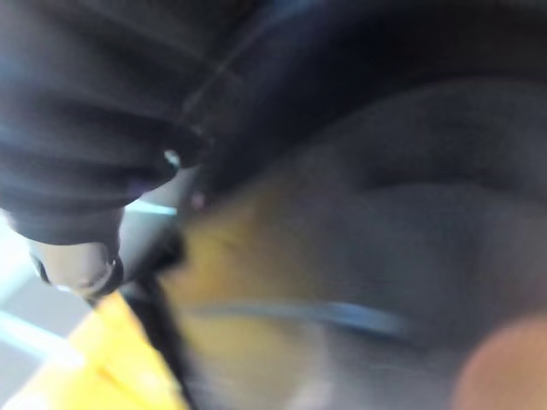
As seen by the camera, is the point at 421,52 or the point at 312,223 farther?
the point at 312,223

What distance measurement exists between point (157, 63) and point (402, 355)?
0.106 meters

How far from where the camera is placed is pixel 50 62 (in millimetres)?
43

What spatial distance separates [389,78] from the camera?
0.234 feet

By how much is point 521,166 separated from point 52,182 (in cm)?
12.2

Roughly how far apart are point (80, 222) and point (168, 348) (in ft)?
0.277

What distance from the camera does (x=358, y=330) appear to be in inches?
3.57

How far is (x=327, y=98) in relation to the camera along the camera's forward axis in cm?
7.6

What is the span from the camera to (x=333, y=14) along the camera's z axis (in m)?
0.061

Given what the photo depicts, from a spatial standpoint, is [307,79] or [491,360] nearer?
[307,79]

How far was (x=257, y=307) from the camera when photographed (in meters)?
0.130

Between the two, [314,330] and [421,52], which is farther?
[314,330]

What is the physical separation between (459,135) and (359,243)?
0.043 metres

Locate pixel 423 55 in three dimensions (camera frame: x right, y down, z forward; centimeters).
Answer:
(4.0, -4.2, 6.7)

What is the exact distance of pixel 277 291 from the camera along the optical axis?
0.121 metres

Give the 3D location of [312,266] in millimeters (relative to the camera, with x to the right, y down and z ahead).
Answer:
(17, 20, 102)

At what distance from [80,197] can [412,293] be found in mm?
104

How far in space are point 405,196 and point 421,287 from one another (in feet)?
0.104

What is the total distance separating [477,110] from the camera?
0.071 meters

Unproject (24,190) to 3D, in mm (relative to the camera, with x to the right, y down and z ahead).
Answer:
(-58, -6, 62)

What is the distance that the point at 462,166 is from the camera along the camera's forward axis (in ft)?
0.249
